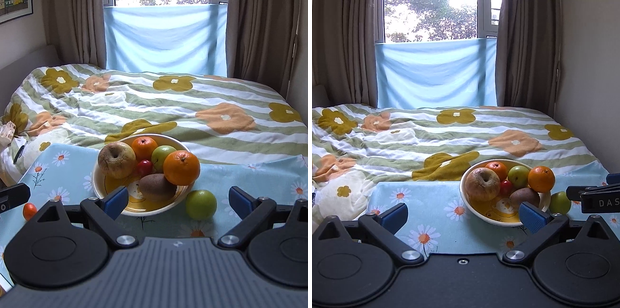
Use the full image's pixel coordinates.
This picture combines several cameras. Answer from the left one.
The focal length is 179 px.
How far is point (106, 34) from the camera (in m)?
1.34
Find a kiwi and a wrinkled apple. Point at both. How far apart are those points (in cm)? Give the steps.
Kiwi: at (157, 187), depth ≈ 29.1 cm
Wrinkled apple: at (116, 160), depth ≈ 30.3 cm
Difference in the image plane ≈ 8.7 cm
Depth difference = 30.3 - 29.1 = 1.2 cm
Distance = sqrt(difference in the image plane^2 + depth difference^2) = sqrt(8.7^2 + 1.2^2) = 8.8 cm
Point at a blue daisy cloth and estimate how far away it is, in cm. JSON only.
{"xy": [62, 167], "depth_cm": 36.7}
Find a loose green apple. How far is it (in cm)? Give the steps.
Position in the image: (200, 204)
Edges: (185, 206), (217, 203)
Size in the image = sqrt((217 - 185)^2 + (206 - 203)^2) = 32 px
Actual size ≈ 5.0 cm
Distance from the camera = focal length * actual size / size in the image = 179 * 5.0 / 32 = 28.0 cm
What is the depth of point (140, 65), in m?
1.52
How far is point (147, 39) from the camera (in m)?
1.36
